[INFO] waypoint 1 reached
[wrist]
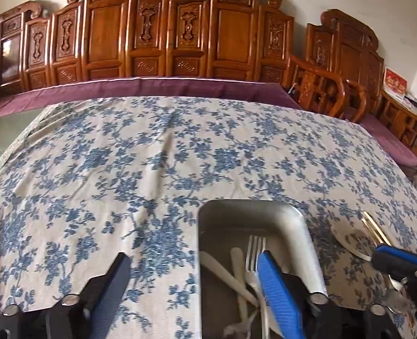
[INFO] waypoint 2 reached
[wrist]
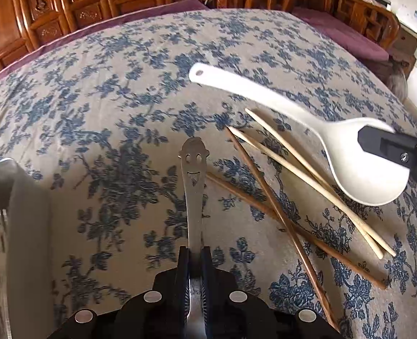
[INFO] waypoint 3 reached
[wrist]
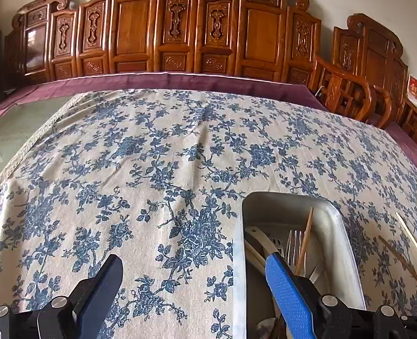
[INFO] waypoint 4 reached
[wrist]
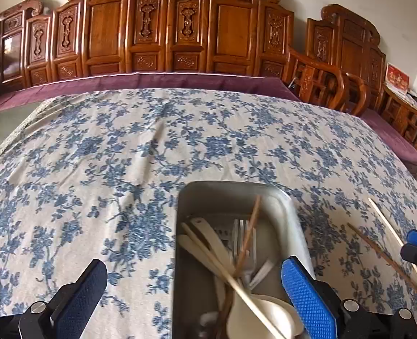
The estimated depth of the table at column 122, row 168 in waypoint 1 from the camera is 0.341 m.
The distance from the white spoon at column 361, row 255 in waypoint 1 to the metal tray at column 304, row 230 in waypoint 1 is 0.142 m.
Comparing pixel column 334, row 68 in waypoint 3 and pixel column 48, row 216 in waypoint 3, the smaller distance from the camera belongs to pixel column 48, row 216 in waypoint 3.
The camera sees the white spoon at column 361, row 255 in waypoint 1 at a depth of 0.258 m.
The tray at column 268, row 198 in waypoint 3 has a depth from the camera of 0.239 m.
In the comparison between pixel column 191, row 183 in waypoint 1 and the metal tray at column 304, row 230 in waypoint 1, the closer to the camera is the metal tray at column 304, row 230 in waypoint 1.
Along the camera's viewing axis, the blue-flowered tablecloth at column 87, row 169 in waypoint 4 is 0.307 m out.
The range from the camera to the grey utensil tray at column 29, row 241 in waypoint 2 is 0.115 m.
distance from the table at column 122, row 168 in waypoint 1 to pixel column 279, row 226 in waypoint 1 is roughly 0.252 m
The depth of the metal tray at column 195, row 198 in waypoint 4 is 0.239 m.
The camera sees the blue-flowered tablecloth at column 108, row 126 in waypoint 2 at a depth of 0.216 m.
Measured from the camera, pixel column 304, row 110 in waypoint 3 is 0.586 m away.
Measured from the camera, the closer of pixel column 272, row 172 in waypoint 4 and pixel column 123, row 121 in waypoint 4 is pixel column 272, row 172 in waypoint 4.
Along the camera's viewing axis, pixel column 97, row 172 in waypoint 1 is 0.326 m out.
